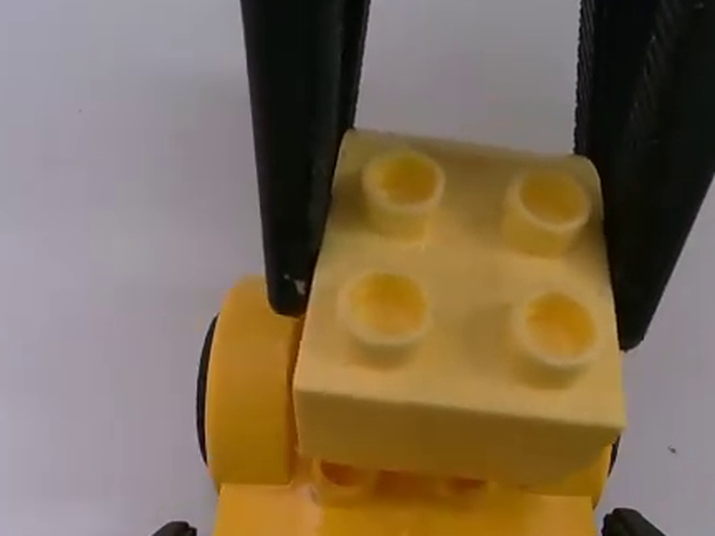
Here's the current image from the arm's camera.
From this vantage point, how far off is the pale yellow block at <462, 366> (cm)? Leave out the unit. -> 6.5
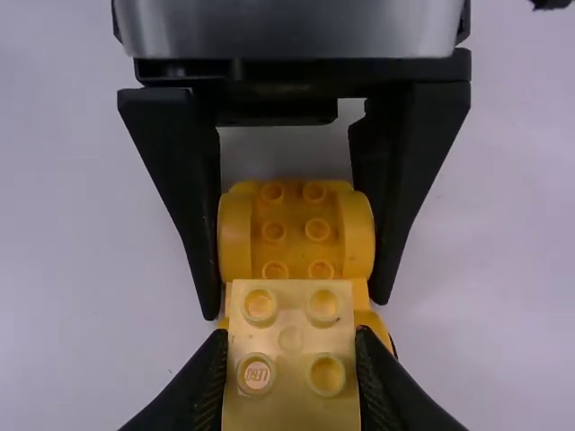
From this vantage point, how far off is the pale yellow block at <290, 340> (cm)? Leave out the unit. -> 8.9
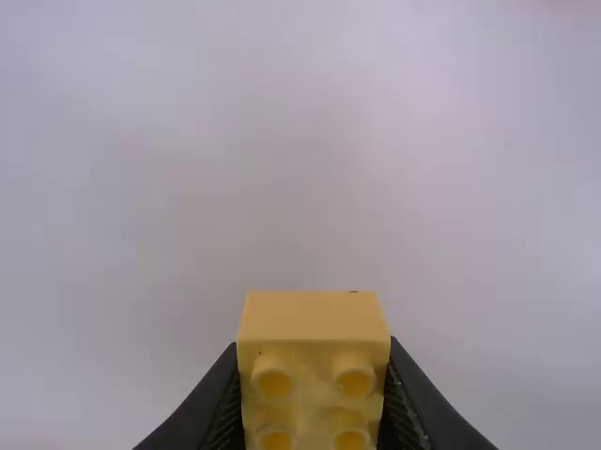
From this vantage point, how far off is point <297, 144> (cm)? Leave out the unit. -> 16.1
